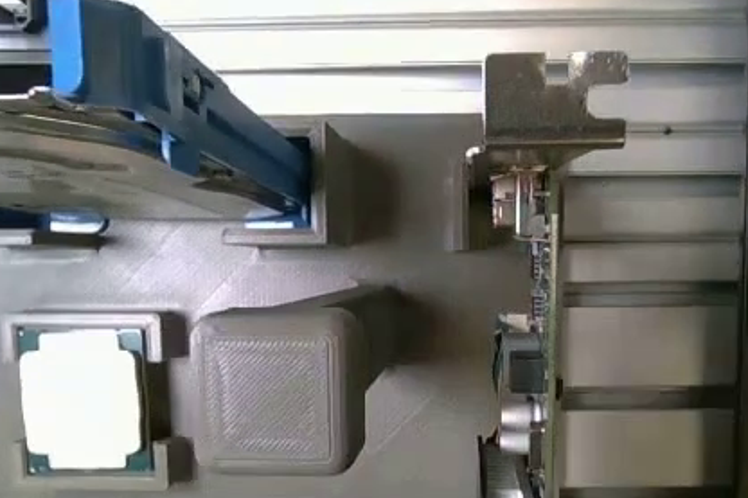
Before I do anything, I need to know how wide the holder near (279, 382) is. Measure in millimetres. 29 mm
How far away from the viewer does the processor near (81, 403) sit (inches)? 9.9 in
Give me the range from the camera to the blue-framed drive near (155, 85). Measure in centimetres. 11.0 cm
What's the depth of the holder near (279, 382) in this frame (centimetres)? 12.1 cm
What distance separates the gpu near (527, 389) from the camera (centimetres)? 14.9 cm
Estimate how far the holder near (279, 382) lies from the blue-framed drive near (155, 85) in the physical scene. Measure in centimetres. 5.1 cm
